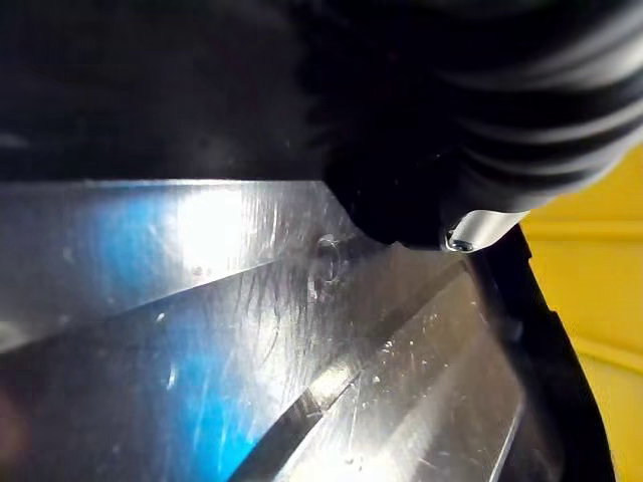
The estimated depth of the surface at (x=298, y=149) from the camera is 8.6 cm.
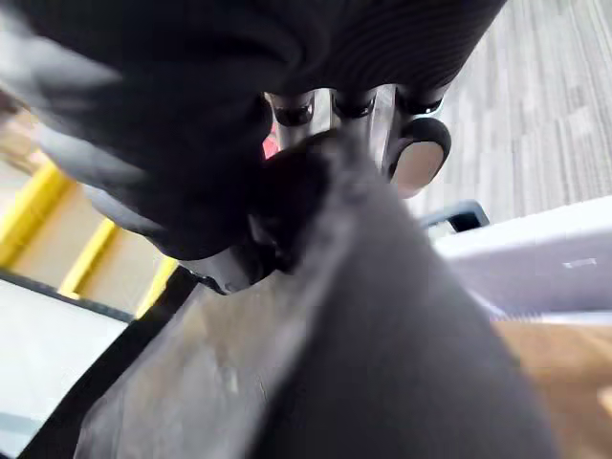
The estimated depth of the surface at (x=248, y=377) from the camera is 10.6 cm.
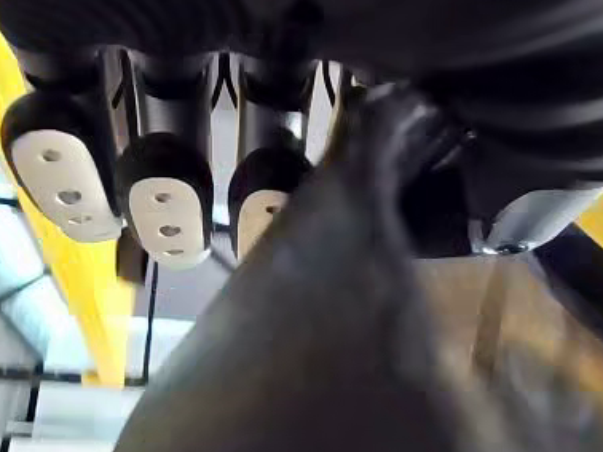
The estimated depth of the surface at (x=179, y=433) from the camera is 6.5 cm.
